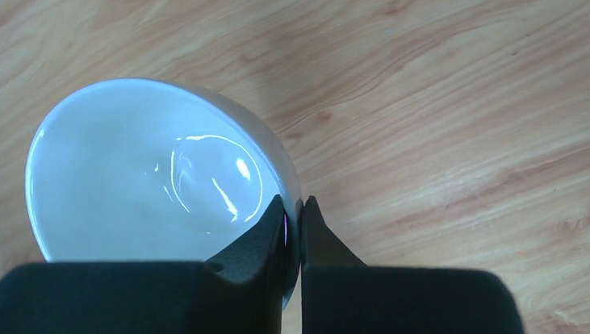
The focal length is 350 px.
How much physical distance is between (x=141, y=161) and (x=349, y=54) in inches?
7.12

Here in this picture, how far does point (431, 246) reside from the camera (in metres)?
0.30

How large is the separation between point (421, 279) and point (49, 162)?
15.8 cm

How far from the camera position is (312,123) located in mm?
295

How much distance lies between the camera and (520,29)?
24.5cm

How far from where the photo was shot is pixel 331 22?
0.894 feet

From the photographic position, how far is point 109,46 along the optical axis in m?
0.32

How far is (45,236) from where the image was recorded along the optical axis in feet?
0.49

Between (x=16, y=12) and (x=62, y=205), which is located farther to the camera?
(x=16, y=12)

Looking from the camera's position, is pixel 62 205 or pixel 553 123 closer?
pixel 62 205

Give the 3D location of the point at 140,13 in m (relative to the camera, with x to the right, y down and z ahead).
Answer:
(-0.135, -0.134, 0.304)

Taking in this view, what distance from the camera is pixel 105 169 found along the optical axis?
0.16 meters

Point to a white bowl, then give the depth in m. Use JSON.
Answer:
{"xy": [149, 177], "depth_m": 0.175}

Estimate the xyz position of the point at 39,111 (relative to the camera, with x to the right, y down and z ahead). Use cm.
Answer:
(-25.2, -5.5, 35.0)

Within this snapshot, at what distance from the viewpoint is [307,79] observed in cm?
28.7

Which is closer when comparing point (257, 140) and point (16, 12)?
point (257, 140)

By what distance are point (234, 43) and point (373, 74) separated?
119 mm

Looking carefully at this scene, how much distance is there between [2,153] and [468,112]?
1.487 ft
